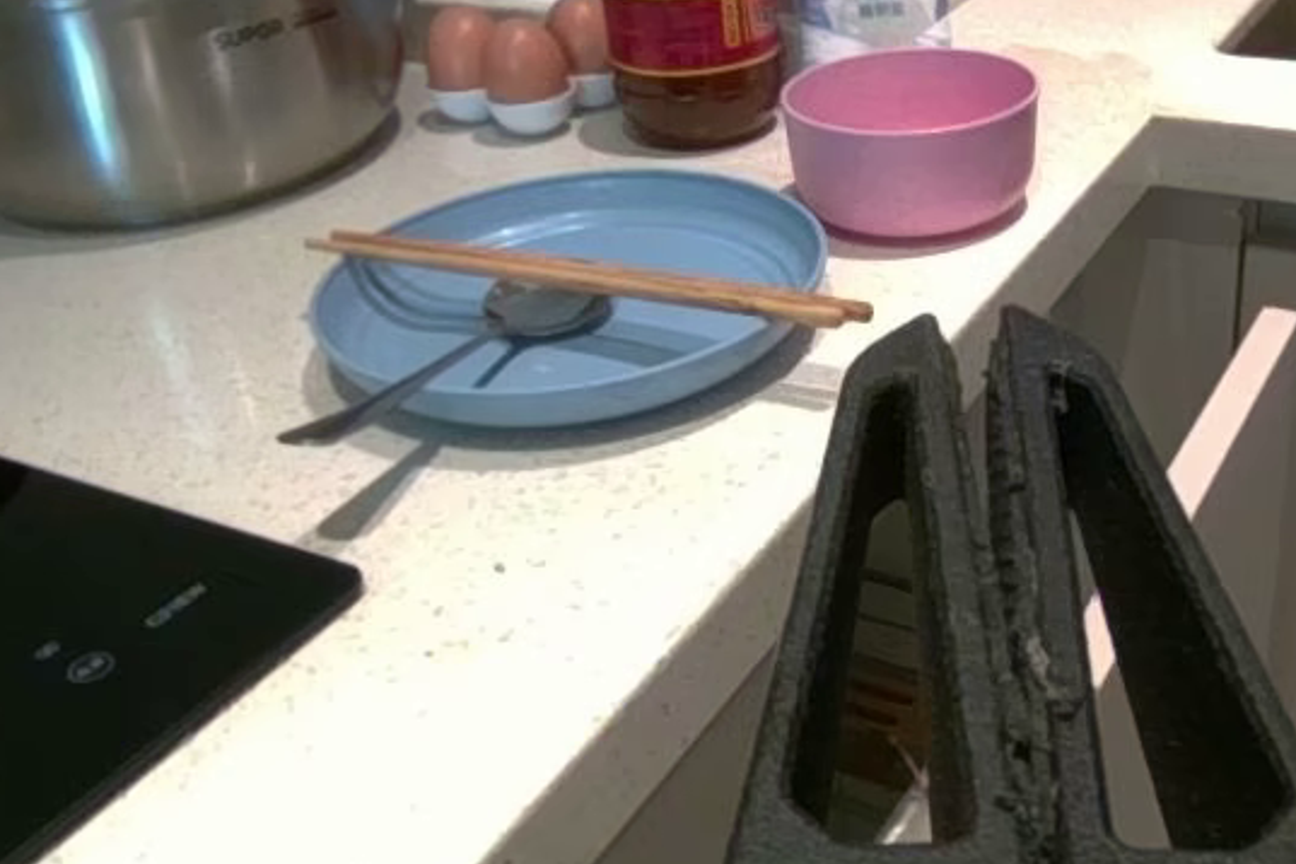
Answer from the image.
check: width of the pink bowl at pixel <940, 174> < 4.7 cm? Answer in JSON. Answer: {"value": false}
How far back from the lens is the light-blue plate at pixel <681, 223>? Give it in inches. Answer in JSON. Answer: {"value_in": 27.6}
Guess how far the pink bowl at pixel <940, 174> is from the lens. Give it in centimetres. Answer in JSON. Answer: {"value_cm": 66.9}
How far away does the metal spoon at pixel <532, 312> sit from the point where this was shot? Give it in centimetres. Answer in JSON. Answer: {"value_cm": 61.5}
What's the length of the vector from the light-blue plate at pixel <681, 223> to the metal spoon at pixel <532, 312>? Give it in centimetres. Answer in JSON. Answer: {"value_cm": 11.1}
